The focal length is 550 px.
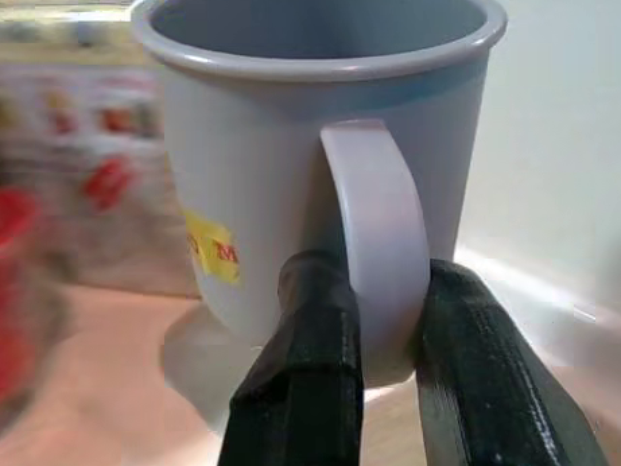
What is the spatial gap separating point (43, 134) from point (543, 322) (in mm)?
264

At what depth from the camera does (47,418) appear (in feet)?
0.79

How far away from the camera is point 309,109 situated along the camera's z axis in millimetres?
96

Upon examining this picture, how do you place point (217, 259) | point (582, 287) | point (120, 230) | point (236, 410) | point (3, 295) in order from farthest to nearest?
1. point (120, 230)
2. point (582, 287)
3. point (3, 295)
4. point (217, 259)
5. point (236, 410)

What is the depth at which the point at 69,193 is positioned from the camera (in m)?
0.30

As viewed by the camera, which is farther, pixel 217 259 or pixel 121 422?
pixel 121 422

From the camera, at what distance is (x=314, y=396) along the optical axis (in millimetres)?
63

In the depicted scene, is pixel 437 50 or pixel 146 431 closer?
pixel 437 50

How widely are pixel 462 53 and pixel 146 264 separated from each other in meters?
0.25

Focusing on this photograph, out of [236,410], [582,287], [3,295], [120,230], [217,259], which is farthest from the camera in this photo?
[120,230]

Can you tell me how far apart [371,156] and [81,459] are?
19.3 centimetres

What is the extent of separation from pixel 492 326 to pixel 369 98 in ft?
0.15

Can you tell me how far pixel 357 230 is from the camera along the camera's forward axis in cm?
8.0

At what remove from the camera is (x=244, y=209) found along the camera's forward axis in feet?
0.38

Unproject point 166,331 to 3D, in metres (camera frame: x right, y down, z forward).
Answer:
(-0.076, 0.053, 0.296)

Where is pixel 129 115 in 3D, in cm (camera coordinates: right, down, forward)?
(-8.5, -5.5, 26.4)

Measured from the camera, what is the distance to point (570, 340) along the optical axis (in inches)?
9.68

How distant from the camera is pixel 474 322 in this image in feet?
0.23

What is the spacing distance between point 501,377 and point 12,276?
0.20 metres

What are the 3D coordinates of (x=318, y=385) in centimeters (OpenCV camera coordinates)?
(0.1, 1.8, 6.4)

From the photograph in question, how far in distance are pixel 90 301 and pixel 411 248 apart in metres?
0.29

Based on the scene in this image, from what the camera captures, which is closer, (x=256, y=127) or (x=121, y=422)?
(x=256, y=127)

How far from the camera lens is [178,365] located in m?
0.27
